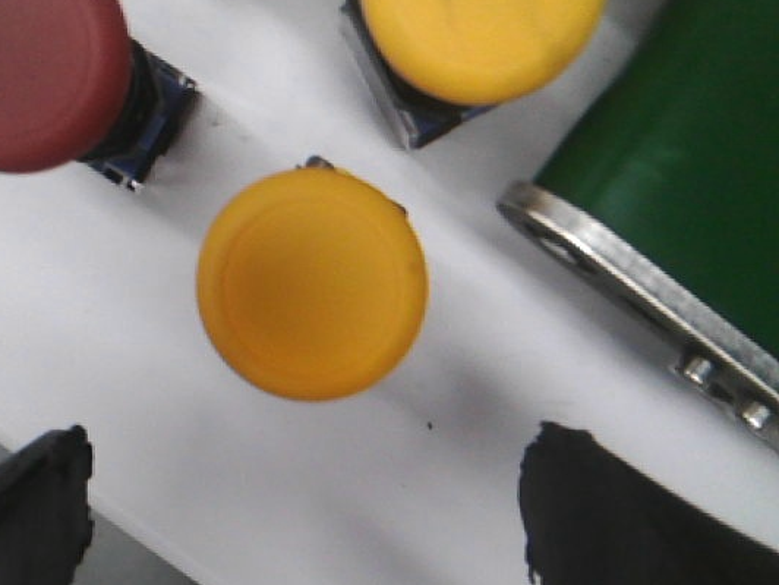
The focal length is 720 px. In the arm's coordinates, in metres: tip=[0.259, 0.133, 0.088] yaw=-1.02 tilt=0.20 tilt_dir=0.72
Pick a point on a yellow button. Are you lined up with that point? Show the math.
Yellow button: at (312, 277)
Going straight down, the gripper lands at: (313, 388)
Error right in the image: about -0.001 m
Error up in the image: about 0.039 m
Image right, in the arm's axes = (cos(yaw), sin(yaw)) = (cos(-1.02), sin(-1.02)) = (0.523, -0.852)
Image up, in the arm's axes = (-sin(yaw), cos(yaw)) = (0.852, 0.523)
Move = error right * image right + error up * image up = -0.001 * (0.523, -0.852) + 0.039 * (0.852, 0.523) = (0.033, 0.021) m
Goal = tip + move = (0.259, 0.133) + (0.033, 0.021) = (0.292, 0.154) m
Length of the move = sqrt(0.033^2 + 0.021^2) = 0.039 m
Lined up (within 0.02 m)? 0.039 >= 0.02, so no
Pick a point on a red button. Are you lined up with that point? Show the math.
Red button: at (12, 79)
Going straight down, the gripper lands at: (313, 388)
Error right in the image: about -0.049 m
Error up in the image: about 0.068 m
Image right, in the arm's axes = (cos(yaw), sin(yaw)) = (cos(-1.02), sin(-1.02)) = (0.523, -0.852)
Image up, in the arm's axes = (-sin(yaw), cos(yaw)) = (0.852, 0.523)
Move = error right * image right + error up * image up = -0.049 * (0.523, -0.852) + 0.068 * (0.852, 0.523) = (0.032, 0.077) m
Goal = tip + move = (0.259, 0.133) + (0.032, 0.077) = (0.291, 0.210) m
Length of the move = sqrt(0.032^2 + 0.077^2) = 0.083 m
Lined up (within 0.02 m)? 0.083 >= 0.02, so no
